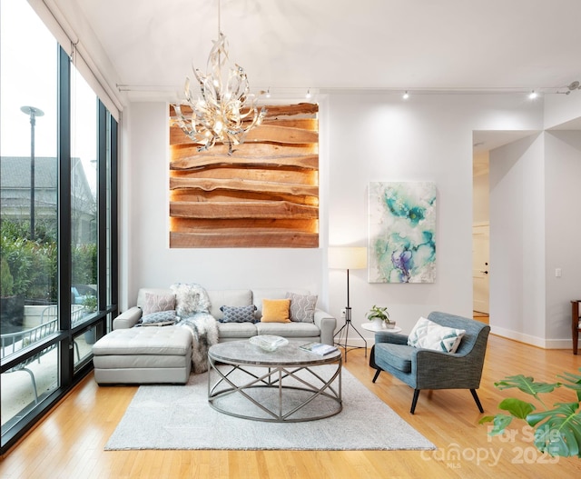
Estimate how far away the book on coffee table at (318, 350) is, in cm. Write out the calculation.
Edge pixels: (301, 346), (333, 352)
Physical size ≈ 27.9 cm
Apparent size = √((333 − 301)² + (352 − 346)²) = 33 px
Focal length ≈ 470 px
Depth = focal length × physical size ÷ apparent size = 470 × 27.9 ÷ 33 = 397.4 cm
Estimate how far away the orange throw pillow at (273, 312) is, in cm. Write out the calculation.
Edge pixels: (261, 310), (289, 310)
Physical size ≈ 34.5 cm
Apparent size = 289 − 261 = 28 px
Depth = focal length × physical size ÷ apparent size = 470 × 34.5 ÷ 28 = 579.1 cm
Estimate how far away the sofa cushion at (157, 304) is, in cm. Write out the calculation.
Edge pixels: (142, 304), (175, 304)
Physical size ≈ 39.0 cm
Apparent size = 175 − 142 = 33 px
Depth = focal length × physical size ÷ apparent size = 470 × 39.0 ÷ 33 = 555.5 cm
